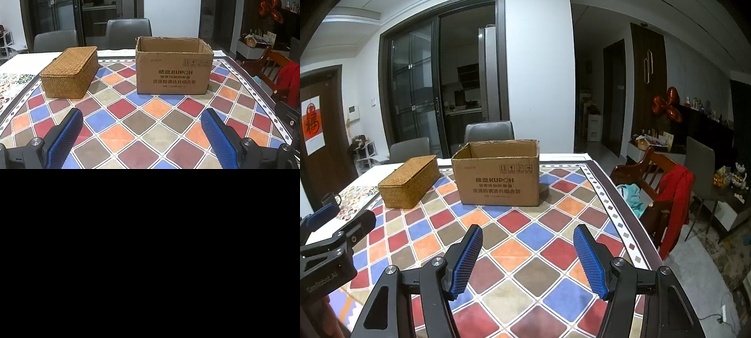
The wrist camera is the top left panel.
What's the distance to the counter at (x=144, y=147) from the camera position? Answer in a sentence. The range from the camera to the counter at (x=144, y=147) is 31.9 centimetres.
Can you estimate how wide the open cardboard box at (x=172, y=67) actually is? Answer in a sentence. The true width of the open cardboard box at (x=172, y=67) is 23.0 centimetres.
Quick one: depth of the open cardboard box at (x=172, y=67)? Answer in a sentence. In this image, the depth of the open cardboard box at (x=172, y=67) is roughly 44.5 centimetres.
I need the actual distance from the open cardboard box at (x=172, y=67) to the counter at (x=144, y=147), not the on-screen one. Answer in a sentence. The 3D distance between the open cardboard box at (x=172, y=67) and the counter at (x=144, y=147) comes to 23.8 centimetres.
